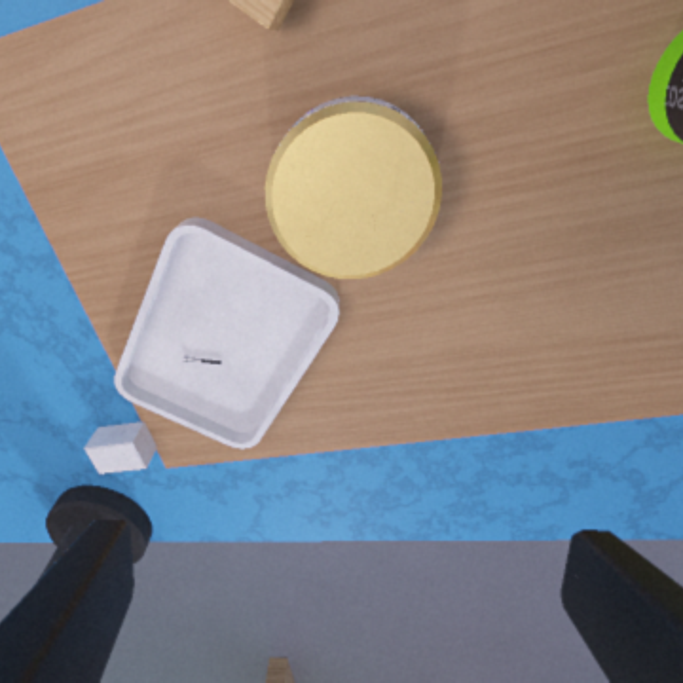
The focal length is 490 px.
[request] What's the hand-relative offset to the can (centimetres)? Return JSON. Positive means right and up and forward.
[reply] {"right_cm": 1.9, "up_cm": 6.6, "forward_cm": 17.4}
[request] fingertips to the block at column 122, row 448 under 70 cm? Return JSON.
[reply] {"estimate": true}
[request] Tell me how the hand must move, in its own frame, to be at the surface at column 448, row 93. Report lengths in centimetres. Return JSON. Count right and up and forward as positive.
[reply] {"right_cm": 6.6, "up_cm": 11.0, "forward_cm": 19.2}
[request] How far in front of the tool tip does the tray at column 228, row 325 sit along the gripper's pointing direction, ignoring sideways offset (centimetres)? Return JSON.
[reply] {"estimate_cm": 24.0}
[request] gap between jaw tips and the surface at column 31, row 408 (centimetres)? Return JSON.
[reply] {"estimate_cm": 36.8}
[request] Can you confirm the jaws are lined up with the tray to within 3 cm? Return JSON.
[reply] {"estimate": false}
